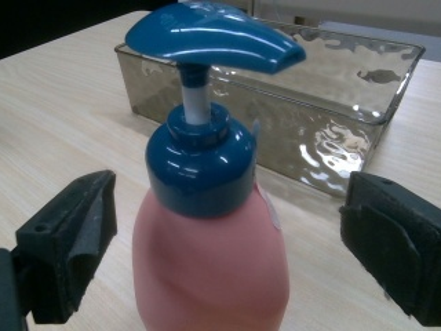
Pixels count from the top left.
1. How far off is the spot at pixel (x=359, y=145) from whoever took this picture in meters?
0.21
2. Range to the pink pump bottle at (x=212, y=263) in meters?
0.10
3. Is the spot at pixel (x=379, y=145) further back in the scene than the spot at pixel (x=374, y=137)?
yes
